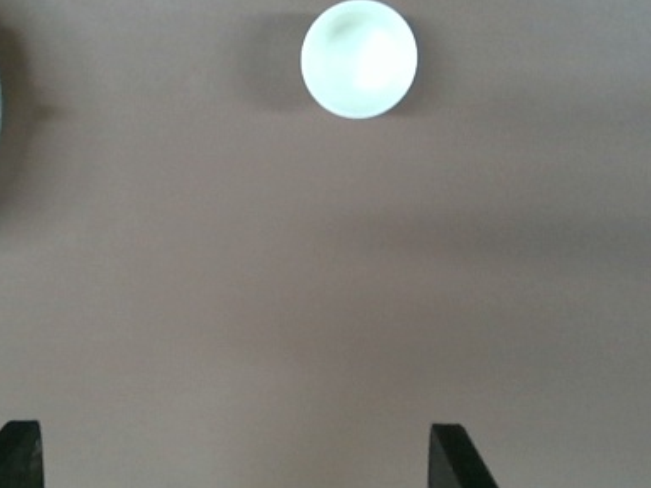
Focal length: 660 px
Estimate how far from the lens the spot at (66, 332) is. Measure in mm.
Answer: Roughly 588mm
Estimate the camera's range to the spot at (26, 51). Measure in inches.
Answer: Roughly 20.0in
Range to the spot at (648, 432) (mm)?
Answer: Roughly 624mm
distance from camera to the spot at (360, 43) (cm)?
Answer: Roughly 44.5cm
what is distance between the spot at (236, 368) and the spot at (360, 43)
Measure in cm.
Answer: Roughly 31.3cm
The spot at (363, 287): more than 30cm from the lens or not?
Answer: Yes
